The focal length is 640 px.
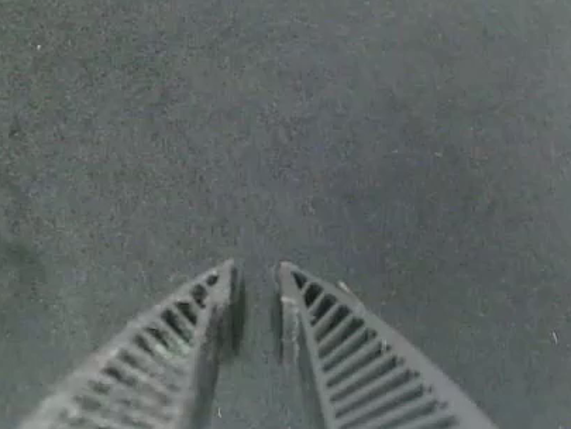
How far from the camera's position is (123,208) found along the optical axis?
0.23 meters

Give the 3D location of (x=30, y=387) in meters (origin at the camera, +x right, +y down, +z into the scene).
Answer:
(-0.082, 0.056, 0.213)

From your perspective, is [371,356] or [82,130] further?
[82,130]

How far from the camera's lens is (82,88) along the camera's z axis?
0.783 ft

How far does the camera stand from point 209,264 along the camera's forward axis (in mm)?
230

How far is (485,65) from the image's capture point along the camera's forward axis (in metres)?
0.26

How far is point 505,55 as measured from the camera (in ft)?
0.87

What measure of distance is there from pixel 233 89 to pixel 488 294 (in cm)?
12.5

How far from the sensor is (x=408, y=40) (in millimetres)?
261

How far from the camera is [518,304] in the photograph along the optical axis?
242 millimetres

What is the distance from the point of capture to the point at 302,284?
0.421 feet

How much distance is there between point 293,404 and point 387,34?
0.491ft

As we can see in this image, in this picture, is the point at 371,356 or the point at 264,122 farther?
the point at 264,122

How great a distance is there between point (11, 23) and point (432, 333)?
7.65 inches

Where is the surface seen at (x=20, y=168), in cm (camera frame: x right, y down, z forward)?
(-9.4, -1.6, 22.9)

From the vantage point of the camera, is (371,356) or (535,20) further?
(535,20)

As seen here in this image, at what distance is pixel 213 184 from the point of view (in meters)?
0.24

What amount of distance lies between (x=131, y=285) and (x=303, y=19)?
125mm

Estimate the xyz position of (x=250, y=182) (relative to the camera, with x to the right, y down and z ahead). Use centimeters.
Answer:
(-1.3, -1.2, 23.9)

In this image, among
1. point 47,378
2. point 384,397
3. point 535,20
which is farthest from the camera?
point 535,20

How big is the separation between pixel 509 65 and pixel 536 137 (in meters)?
0.03

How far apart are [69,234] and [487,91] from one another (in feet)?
0.57

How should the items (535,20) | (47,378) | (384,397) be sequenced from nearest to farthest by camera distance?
(384,397) < (47,378) < (535,20)
